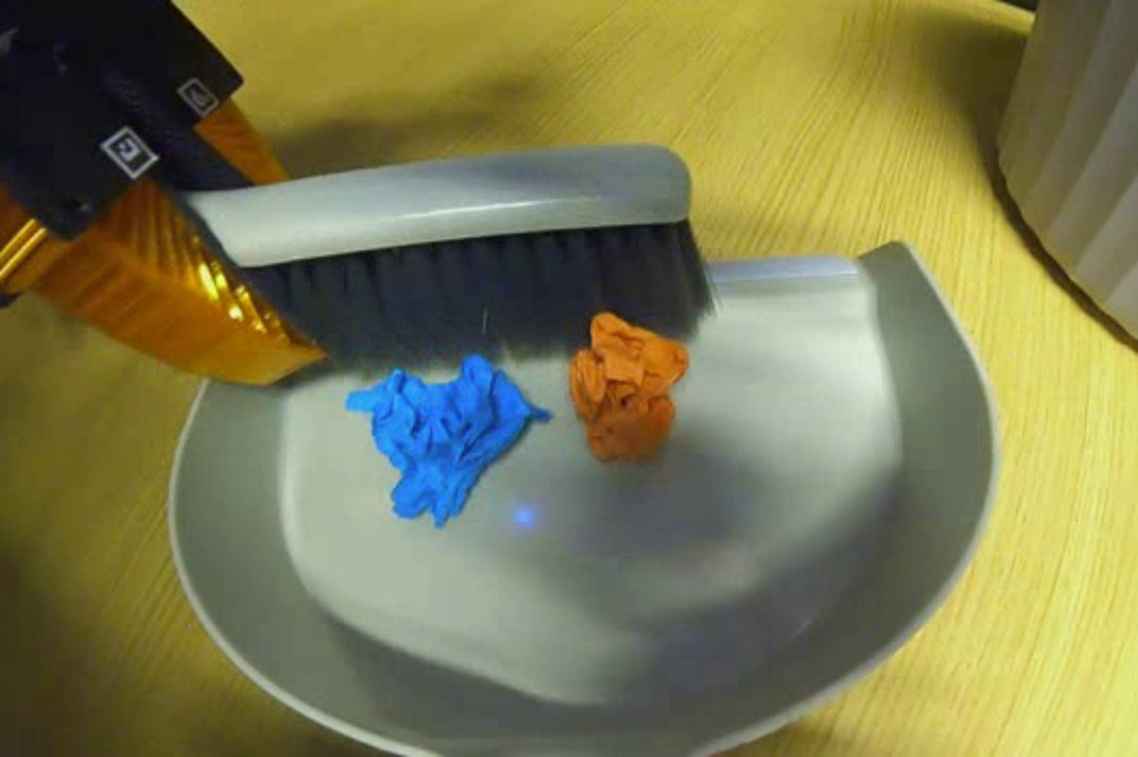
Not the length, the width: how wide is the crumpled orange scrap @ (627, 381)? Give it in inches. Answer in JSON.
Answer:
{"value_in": 1}
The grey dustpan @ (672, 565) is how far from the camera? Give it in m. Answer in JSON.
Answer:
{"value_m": 0.16}
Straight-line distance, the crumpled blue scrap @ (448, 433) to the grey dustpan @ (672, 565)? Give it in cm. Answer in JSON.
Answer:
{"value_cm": 7}
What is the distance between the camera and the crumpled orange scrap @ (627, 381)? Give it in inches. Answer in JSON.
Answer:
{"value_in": 7}
